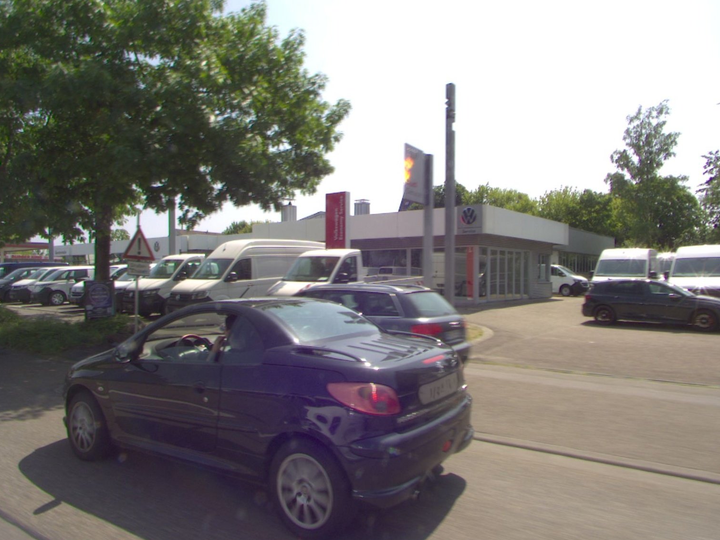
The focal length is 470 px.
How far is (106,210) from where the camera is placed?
11.7 metres

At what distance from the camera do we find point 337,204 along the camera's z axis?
59.6ft

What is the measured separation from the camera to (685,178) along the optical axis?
4626 cm

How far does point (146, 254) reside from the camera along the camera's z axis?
1093cm

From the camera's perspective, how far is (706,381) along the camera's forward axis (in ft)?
24.7

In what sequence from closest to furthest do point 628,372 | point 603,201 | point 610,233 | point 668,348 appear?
point 628,372 → point 668,348 → point 603,201 → point 610,233

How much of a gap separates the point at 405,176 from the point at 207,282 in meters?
8.00

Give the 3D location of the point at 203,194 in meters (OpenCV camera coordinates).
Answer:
(-3.57, -1.65, 10.70)

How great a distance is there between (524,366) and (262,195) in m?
6.14

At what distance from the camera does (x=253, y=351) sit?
400cm

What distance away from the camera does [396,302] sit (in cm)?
649

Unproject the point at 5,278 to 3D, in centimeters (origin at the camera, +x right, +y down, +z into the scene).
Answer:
(-2076, 51, 2756)

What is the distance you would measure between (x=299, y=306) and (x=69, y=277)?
26.0 meters

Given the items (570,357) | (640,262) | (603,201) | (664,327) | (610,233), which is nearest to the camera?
(570,357)

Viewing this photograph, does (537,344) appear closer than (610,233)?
Yes

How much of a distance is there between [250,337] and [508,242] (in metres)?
19.9

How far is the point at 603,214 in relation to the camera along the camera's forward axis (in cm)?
6221

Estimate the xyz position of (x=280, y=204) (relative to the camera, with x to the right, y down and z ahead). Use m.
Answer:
(-1.80, -1.42, 10.66)

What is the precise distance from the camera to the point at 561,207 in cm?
6182

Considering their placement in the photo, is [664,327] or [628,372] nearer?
[628,372]

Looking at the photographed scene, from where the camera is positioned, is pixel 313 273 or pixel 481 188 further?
pixel 481 188

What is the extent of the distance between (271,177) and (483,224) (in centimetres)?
1222

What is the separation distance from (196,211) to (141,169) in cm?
321
